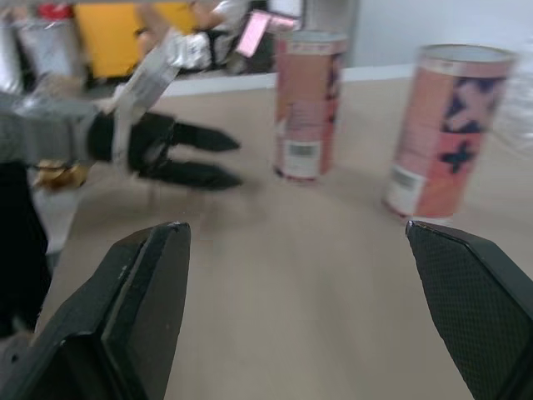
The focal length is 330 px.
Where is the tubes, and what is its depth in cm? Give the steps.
Position in the image: (445, 128)
Edge pixels: (402, 120), (483, 140)
Size in the image = sqrt((483 - 402)^2 + (140 - 120)^2) = 83 px
True size ≈ 6.5 cm
Distance = focal length * true size / size in the image = 330 * 6.5 / 83 = 25.8 cm
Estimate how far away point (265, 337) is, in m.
0.216
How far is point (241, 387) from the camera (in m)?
0.191
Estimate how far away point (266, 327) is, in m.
0.223
